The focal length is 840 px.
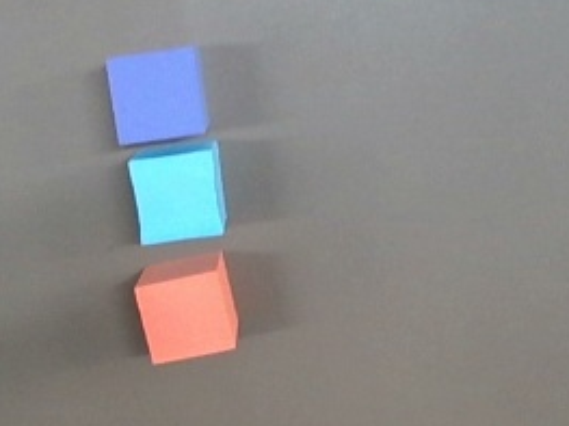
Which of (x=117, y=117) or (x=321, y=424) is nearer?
(x=117, y=117)

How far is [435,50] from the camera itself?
0.626 metres

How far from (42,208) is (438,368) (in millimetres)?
340

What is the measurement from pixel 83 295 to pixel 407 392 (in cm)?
27.3

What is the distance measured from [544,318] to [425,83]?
0.212 m

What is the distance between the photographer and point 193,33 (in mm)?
618

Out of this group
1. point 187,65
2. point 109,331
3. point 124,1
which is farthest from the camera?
point 109,331

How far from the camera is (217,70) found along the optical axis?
625mm

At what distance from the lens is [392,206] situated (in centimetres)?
65.2

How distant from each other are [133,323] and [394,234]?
219 mm

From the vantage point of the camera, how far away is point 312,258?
660mm

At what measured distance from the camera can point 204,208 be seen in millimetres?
588

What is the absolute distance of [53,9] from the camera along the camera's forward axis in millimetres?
611

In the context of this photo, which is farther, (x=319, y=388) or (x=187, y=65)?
(x=319, y=388)

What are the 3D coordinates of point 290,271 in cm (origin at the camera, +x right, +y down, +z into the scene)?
(0.4, 4.6, 66.2)

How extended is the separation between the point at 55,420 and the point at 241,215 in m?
0.233

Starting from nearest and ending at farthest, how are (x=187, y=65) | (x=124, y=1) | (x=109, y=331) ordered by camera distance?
(x=187, y=65), (x=124, y=1), (x=109, y=331)

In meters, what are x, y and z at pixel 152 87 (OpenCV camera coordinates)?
(-0.090, -0.086, 0.567)

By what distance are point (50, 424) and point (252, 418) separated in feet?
0.547

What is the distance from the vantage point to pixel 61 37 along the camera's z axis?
0.616 metres

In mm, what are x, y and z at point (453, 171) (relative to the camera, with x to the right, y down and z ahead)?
(128, -32, 646)

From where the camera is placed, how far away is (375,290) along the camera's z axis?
667 millimetres
